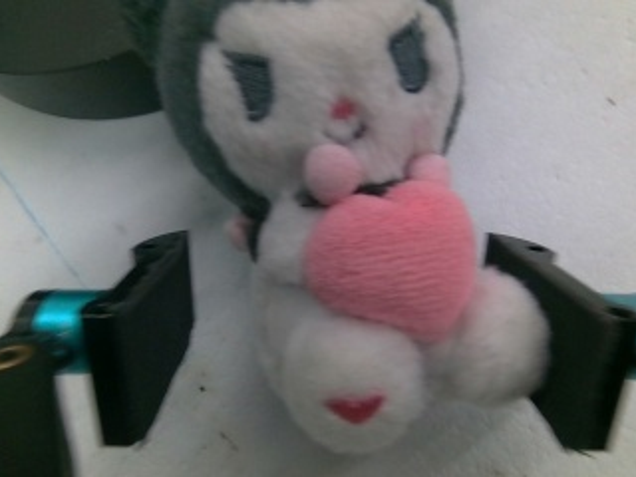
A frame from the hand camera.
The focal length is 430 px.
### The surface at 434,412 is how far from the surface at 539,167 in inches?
2.8

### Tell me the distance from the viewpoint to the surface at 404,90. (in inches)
2.9

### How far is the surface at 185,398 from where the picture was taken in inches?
4.7

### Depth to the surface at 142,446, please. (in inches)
4.6

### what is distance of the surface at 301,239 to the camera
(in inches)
2.8

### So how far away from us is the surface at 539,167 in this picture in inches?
4.7

